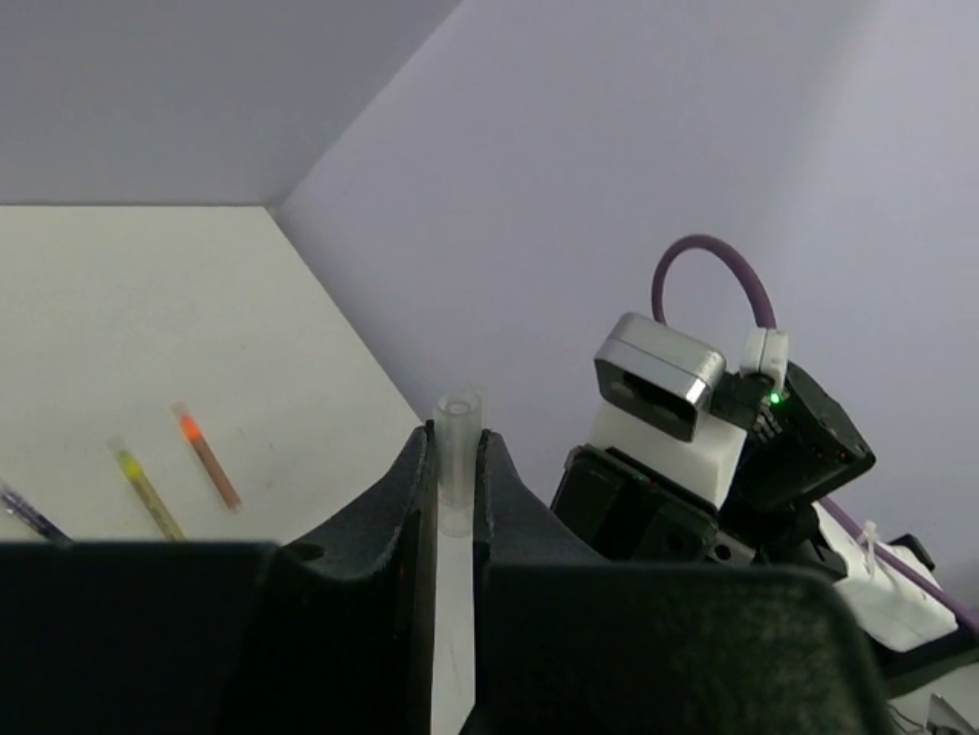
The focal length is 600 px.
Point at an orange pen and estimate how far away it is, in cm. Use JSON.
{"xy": [191, 432], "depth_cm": 57.7}
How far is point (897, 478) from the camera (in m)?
0.736
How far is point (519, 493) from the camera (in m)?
0.101
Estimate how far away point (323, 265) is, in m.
0.928
